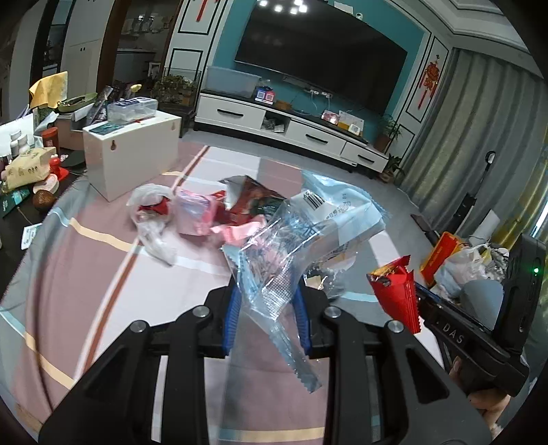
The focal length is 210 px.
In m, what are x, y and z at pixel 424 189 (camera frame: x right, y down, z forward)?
(1.955, -0.390, 2.055)

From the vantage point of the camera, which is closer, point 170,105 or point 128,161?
point 128,161

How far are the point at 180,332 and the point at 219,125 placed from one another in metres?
1.959

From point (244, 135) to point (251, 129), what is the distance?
0.097 meters

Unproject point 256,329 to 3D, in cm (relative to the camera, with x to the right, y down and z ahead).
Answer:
(-1.3, 13.2, 23.2)

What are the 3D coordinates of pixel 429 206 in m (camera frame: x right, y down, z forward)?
(1.939, -0.171, 1.949)

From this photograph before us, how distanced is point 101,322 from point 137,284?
0.074 m

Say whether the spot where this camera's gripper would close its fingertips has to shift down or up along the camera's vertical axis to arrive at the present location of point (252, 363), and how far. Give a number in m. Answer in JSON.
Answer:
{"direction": "down", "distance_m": 0.125}

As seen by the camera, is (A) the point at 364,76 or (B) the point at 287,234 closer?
(B) the point at 287,234

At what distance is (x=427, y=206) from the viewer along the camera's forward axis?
1.977m

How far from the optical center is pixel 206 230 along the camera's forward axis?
11.39 inches

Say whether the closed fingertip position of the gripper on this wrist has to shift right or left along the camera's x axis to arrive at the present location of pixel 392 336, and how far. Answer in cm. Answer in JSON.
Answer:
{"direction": "right", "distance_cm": 4.6}

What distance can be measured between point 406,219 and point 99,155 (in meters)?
2.221

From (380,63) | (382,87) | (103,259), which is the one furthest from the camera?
(382,87)

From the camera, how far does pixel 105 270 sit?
0.215 metres

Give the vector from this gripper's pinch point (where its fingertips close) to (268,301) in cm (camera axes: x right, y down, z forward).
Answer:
(0.1, 0.6, -3.1)

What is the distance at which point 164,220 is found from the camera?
0.952 ft

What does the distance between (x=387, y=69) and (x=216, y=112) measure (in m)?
1.878

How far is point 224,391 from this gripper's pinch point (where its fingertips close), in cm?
15.1

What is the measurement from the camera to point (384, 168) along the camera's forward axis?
2.232 meters

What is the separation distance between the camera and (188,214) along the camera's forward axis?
281 millimetres

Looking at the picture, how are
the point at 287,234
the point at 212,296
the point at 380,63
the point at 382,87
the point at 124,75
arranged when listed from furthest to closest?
the point at 124,75
the point at 382,87
the point at 380,63
the point at 287,234
the point at 212,296

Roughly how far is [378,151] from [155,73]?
368.0cm

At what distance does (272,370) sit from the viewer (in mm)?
195

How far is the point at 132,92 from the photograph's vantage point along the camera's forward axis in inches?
13.48

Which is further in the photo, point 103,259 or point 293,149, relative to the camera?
point 293,149

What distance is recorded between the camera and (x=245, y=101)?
5.312ft
